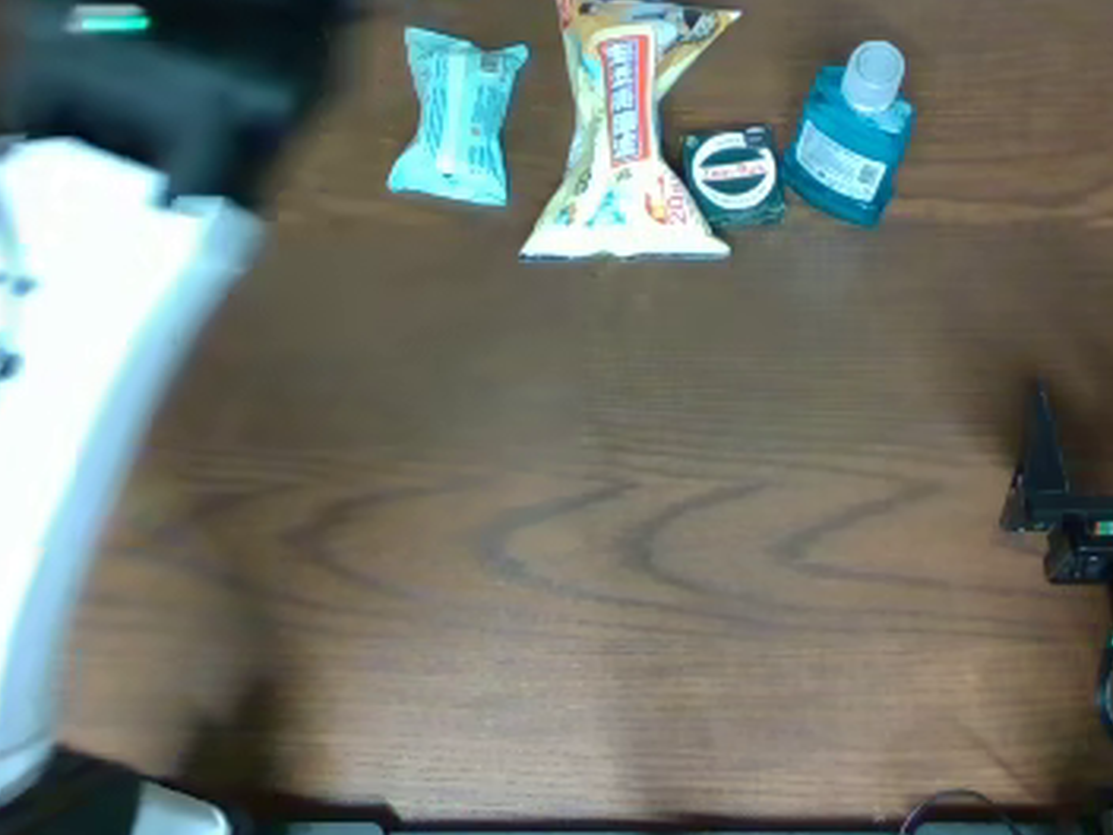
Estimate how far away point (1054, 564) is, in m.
0.734
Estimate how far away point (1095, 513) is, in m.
0.698
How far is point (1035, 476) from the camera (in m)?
0.711
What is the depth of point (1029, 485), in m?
0.708
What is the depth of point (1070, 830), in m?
0.719
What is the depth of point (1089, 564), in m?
0.720
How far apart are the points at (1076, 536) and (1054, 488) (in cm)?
2.5
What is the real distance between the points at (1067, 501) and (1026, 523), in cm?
3.1
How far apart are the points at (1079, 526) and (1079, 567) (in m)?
0.040
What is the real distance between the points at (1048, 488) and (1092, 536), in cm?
3.0
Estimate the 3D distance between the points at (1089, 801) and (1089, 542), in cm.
14.4
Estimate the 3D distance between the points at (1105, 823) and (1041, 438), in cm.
19.1
